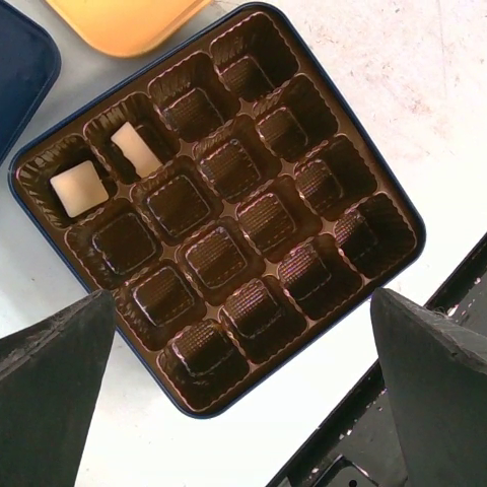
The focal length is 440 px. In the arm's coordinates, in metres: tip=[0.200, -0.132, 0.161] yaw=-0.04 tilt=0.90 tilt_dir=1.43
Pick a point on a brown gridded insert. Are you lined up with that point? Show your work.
Brown gridded insert: pixel (237, 246)
Going straight down, the gripper lands at: (216, 273)
Offset right in the picture ~ 0.014 m
Offset up in the picture ~ 0.018 m
Picture right, in the arm's axes = (cos(yaw), sin(yaw)) = (cos(-0.04), sin(-0.04)) = (0.999, -0.040)
Picture up, in the arm's axes = (-sin(yaw), cos(yaw)) = (0.040, 0.999)
Move = offset right * picture right + offset up * picture up = 0.014 * (0.999, -0.040) + 0.018 * (0.040, 0.999) = (0.015, 0.017) m
New position = tip + move = (0.200, -0.132) + (0.015, 0.017) = (0.215, -0.115) m
Distance to move = sqrt(0.015**2 + 0.017**2) = 0.023 m
Lined up (within 0.02 m)? 0.023 >= 0.02, so no
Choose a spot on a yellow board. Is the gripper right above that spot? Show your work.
Yellow board: pixel (124, 25)
Going straight down, the gripper lands at: (216, 273)
Offset right in the picture ~ -0.062 m
Offset up in the picture ~ 0.166 m
Picture right, in the arm's axes = (cos(yaw), sin(yaw)) = (cos(-0.04), sin(-0.04)) = (0.999, -0.040)
Picture up, in the arm's axes = (-sin(yaw), cos(yaw)) = (0.040, 0.999)
Move = offset right * picture right + offset up * picture up = -0.062 * (0.999, -0.040) + 0.166 * (0.040, 0.999) = (-0.055, 0.168) m
New position = tip + move = (0.200, -0.132) + (-0.055, 0.168) = (0.145, 0.036) m
Distance to move = sqrt((-0.055)**2 + 0.168**2) = 0.177 m
Lined up (within 0.02 m)? 0.177 >= 0.02, so no
